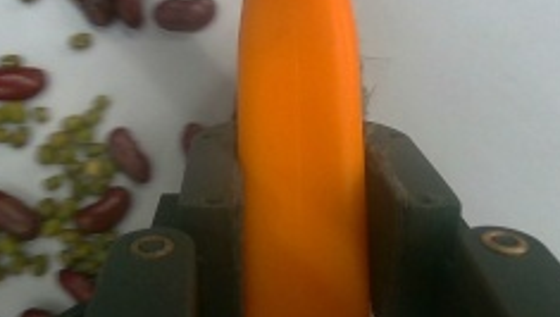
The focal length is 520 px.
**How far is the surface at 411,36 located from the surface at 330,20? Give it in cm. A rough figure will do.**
9 cm

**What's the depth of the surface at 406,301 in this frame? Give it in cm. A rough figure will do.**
7 cm

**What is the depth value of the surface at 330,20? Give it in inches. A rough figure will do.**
3 in

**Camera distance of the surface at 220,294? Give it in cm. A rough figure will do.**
7 cm

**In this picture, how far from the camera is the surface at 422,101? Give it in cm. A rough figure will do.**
16 cm

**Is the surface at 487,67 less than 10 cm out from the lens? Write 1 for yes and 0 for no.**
0

